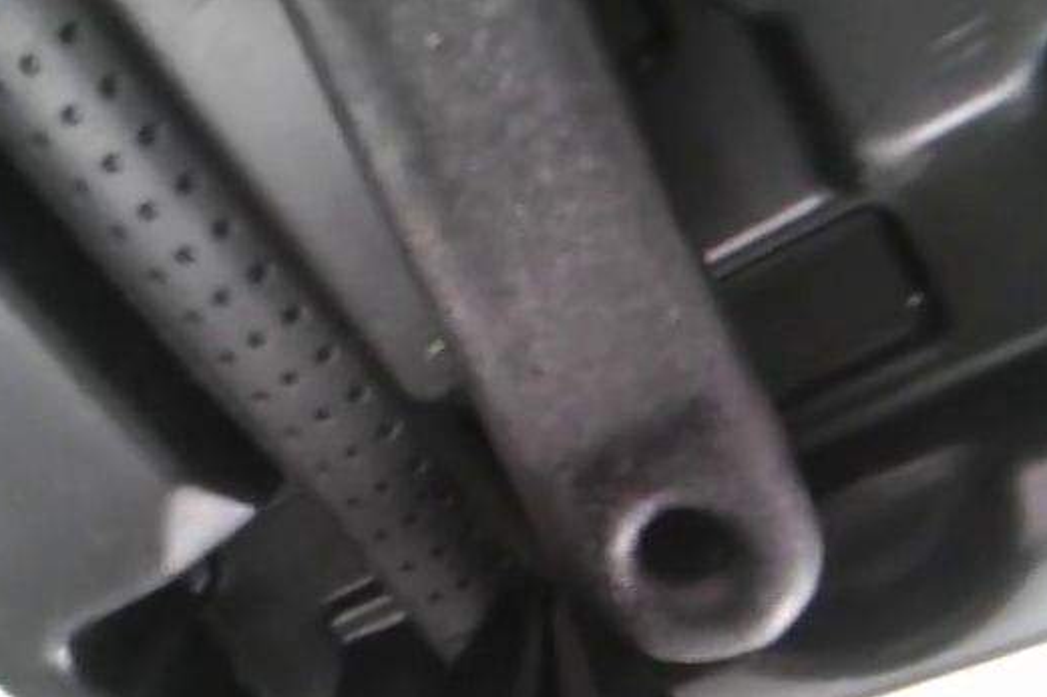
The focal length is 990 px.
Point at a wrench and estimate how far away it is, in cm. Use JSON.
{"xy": [656, 448], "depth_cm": 9.3}
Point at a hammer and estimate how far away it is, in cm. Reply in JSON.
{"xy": [262, 368], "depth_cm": 11.2}
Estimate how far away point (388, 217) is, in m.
0.088
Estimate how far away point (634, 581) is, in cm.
10.0
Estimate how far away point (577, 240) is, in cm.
8.5
